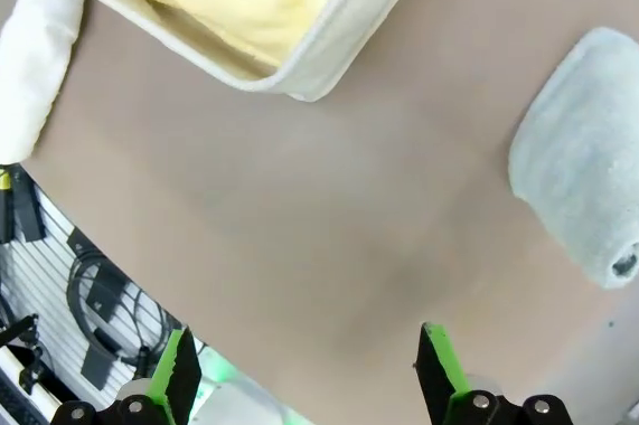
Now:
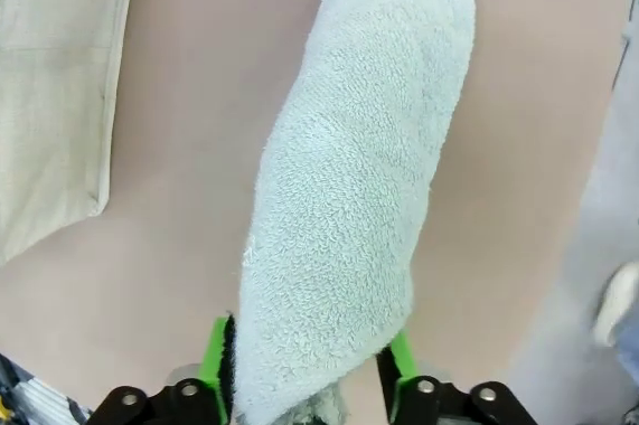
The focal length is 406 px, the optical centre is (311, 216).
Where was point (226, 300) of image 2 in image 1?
[389, 226]
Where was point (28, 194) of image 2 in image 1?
[326, 51]
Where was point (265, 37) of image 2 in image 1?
[523, 50]
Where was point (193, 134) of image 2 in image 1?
[437, 85]
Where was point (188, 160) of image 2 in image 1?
[423, 101]
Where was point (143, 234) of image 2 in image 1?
[343, 140]
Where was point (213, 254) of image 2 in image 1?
[401, 183]
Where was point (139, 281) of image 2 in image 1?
[309, 179]
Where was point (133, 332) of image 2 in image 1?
[266, 225]
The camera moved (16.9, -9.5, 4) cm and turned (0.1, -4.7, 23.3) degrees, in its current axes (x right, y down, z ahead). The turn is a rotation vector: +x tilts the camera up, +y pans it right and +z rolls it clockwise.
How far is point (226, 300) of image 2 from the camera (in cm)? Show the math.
Match in image 1: (389, 226)
Lens distortion: small
Without the rotation = (389, 226) rotated by (-0.1, 4.7, -23.3) degrees = (421, 188)
Parallax in x = 421 - 226 = 195 px
Pixels from centre = 421 - 311 = 110 px
Depth = (focal length · move right - pixels from centre · move ahead) / parallax = (406 · 16.9 - 110 · 4) / 195 = (6861.4 - 440) / 195 = 6421.4 / 195 = 32.9 cm
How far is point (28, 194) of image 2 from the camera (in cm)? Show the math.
Match in image 1: (326, 51)
Lens distortion: too large to triangulate
Estimated depth ≈ 21.8 cm
